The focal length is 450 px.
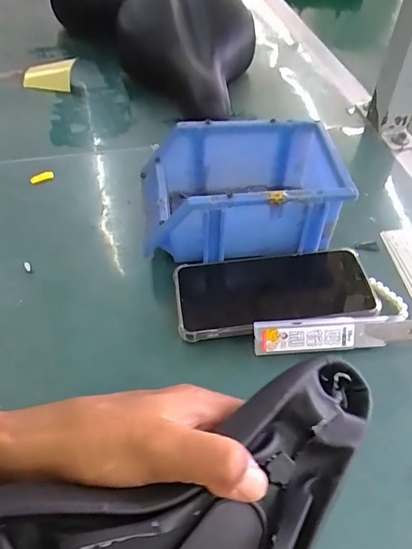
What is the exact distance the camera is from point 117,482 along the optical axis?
0.578 feet

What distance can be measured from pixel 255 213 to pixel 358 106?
1.159ft

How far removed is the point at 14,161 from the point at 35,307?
0.676 ft

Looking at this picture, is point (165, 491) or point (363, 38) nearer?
point (165, 491)

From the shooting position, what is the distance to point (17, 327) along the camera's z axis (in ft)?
1.328

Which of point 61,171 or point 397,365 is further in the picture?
point 61,171

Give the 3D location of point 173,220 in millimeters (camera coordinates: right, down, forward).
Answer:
(-26, -44, 375)

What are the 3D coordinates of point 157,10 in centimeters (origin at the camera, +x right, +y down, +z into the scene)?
(-6.9, -38.2, 69.8)

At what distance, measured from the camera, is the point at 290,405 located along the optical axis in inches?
8.04

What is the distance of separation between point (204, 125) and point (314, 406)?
316mm

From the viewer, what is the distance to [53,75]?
0.677 meters

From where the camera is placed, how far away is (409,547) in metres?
0.254

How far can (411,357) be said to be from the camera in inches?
13.78

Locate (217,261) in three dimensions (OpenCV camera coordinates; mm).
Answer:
(10, -11, 408)

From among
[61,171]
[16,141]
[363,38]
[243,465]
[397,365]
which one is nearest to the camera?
[243,465]

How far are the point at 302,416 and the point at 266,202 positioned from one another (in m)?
0.207

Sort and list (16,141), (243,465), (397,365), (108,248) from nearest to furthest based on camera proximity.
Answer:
(243,465), (397,365), (108,248), (16,141)

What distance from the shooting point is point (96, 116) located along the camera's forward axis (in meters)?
0.617

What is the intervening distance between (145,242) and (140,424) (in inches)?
9.52

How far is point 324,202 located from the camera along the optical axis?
375 mm

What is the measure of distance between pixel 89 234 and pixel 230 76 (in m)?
0.393

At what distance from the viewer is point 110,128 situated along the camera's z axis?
602mm

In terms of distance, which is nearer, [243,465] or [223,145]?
[243,465]
